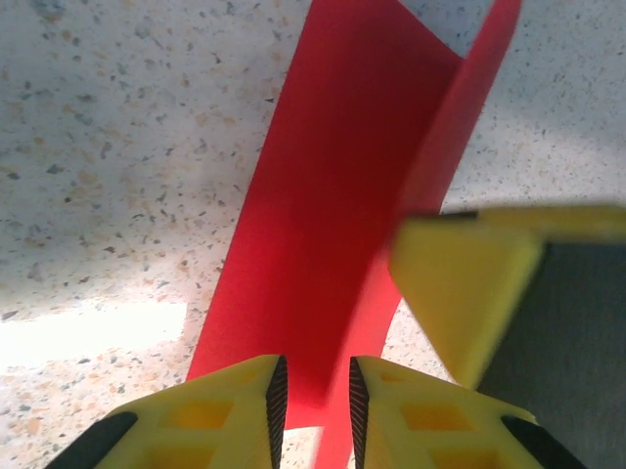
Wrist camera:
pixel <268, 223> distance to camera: 14.1 centimeters
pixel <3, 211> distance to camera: 9.7 centimeters
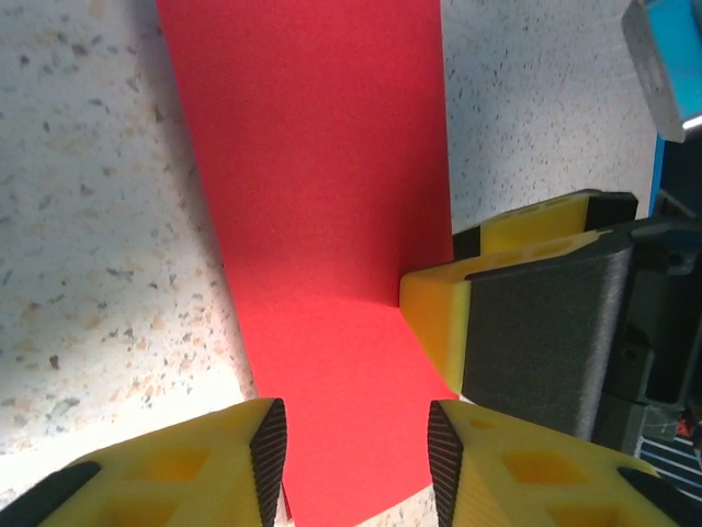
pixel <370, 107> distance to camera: 13.3 centimeters
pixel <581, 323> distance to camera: 10.4 centimeters
